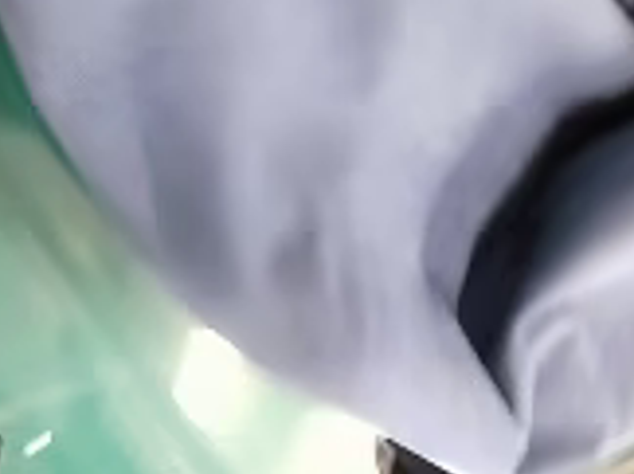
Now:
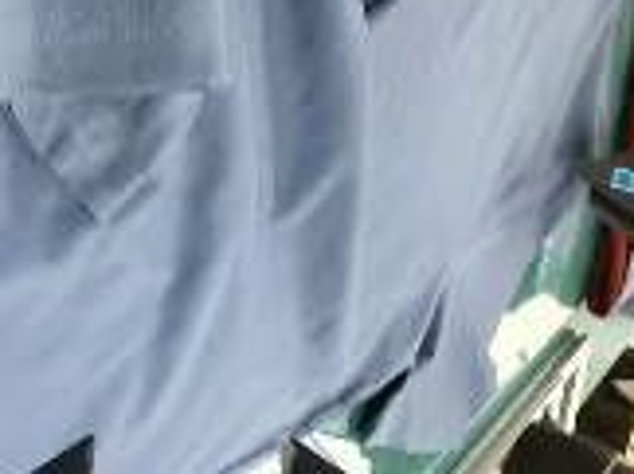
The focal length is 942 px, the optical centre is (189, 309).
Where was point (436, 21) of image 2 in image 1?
out of view
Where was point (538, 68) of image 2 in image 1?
out of view
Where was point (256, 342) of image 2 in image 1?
out of view
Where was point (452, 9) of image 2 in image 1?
out of view
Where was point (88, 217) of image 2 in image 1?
out of view
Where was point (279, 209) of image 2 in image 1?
out of view
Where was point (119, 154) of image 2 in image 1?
out of view
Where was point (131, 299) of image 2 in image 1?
out of view
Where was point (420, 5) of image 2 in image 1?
out of view
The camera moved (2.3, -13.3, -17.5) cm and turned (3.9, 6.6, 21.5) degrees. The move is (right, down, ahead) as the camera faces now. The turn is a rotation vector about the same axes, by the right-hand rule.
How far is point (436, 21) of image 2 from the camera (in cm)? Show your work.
Match in image 1: out of view, so can't triangulate
Depth ≈ 44.9 cm
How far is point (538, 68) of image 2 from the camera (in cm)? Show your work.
Match in image 1: out of view, so can't triangulate
Depth ≈ 56.6 cm
